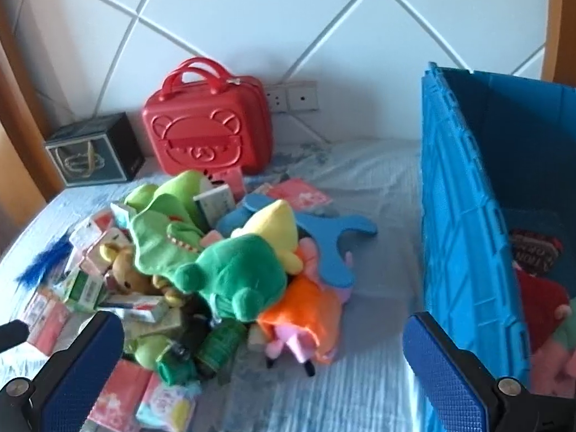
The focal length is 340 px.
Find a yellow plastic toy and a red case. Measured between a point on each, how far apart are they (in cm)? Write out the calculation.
Yellow plastic toy: pixel (271, 222), depth ≈ 47.5 cm
Red case: pixel (213, 122), depth ≈ 71.4 cm
Offset across the image ≈ 23.8 cm
Depth offset = 71.4 − 47.5 = 23.9 cm
Straight-line distance = √(offset across the image² + depth offset²) = √(23.8² + 23.9²) = 33.7 cm
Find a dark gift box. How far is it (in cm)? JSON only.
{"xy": [97, 150], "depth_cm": 82.9}
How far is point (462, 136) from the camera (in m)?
0.32
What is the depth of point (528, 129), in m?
0.50
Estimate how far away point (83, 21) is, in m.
0.67
